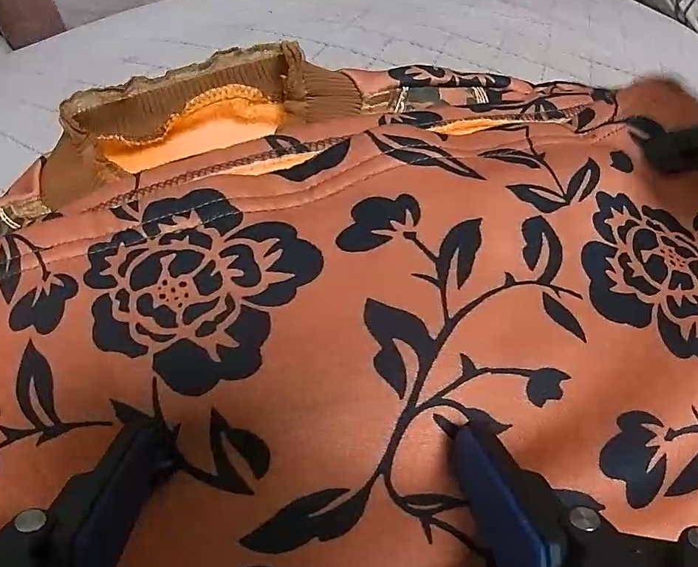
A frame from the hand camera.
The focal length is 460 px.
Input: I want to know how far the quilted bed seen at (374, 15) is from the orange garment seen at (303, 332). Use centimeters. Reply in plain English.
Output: The direct distance between the quilted bed seen at (374, 15) and the orange garment seen at (303, 332) works out to 30 centimeters.
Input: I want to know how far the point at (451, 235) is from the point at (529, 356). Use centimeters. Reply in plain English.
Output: The direct distance between the point at (451, 235) and the point at (529, 356) works out to 5 centimeters.
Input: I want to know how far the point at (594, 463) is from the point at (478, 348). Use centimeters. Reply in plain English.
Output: The direct distance between the point at (594, 463) and the point at (478, 348) works out to 5 centimeters.
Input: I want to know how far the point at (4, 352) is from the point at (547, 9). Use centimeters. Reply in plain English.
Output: The direct distance between the point at (4, 352) and the point at (547, 9) works out to 45 centimeters.
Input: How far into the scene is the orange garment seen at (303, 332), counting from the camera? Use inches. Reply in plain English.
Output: From the lens, the orange garment seen at (303, 332) is about 5 inches away.
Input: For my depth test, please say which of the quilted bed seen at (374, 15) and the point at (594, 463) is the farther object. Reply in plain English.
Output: Looking at the quilted bed seen at (374, 15) and the point at (594, 463), the one further back is the quilted bed seen at (374, 15).
